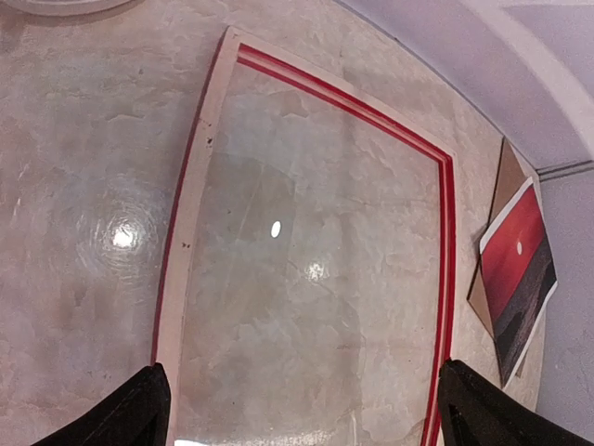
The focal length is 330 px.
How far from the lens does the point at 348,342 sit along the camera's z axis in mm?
284

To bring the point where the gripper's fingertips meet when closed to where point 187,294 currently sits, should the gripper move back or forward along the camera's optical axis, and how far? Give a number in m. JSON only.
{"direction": "forward", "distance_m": 0.122}

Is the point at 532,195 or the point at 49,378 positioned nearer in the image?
the point at 49,378

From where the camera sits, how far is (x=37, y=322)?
6.14 inches

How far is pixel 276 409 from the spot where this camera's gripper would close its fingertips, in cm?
17.3

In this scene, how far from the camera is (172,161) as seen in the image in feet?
0.734

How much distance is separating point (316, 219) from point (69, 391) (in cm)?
23.8

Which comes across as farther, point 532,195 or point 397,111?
point 532,195

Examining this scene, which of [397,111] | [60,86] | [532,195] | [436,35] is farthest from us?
[532,195]

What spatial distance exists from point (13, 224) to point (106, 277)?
2.95 inches

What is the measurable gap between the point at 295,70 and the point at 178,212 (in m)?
0.174

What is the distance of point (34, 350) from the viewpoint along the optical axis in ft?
0.496

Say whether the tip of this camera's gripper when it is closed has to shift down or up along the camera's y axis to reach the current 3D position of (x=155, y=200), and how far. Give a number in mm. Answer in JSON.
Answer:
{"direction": "up", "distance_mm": 67}

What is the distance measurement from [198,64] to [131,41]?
6.2 cm

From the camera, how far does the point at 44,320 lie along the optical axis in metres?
0.159

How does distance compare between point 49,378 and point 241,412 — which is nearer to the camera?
point 49,378

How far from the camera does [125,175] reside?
20.4 cm

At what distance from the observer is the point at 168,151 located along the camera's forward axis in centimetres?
22.3

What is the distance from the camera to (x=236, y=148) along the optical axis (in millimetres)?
253

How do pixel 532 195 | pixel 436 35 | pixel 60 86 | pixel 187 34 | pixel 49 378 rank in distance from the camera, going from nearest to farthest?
pixel 49 378 < pixel 60 86 < pixel 187 34 < pixel 436 35 < pixel 532 195

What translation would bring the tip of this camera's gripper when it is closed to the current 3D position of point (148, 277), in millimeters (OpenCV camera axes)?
(-102, -15, 109)

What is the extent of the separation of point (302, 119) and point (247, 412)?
0.256 meters

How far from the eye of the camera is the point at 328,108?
315 mm

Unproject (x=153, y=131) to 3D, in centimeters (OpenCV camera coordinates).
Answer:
(-10.6, -6.7, 21.8)

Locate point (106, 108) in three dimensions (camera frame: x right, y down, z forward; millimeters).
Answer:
(-139, -83, 200)

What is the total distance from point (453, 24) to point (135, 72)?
0.435 metres

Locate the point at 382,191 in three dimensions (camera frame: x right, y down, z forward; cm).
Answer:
(9.0, -3.3, 33.8)
